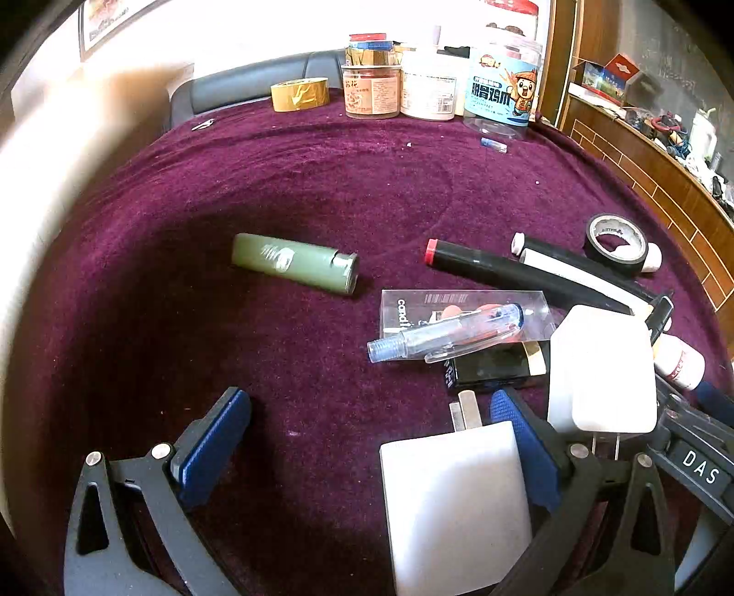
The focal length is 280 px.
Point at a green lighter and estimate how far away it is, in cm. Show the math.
Pixel: (295, 262)
Opposite edges: (290, 280), (299, 242)
Apparent size = sqrt((299 - 290)^2 + (280 - 242)^2) = 39 px
True size: about 2.1 cm
Depth = focal length * true size / apparent size = 280 * 2.1 / 39 = 15.1 cm
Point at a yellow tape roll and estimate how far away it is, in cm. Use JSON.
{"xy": [300, 93], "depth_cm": 35.5}
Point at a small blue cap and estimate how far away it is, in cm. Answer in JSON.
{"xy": [495, 145], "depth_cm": 26.5}
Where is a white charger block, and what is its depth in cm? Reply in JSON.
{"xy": [454, 504], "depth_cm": 6.4}
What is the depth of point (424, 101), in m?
0.301
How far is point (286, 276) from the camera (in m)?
0.145
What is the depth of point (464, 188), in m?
0.206
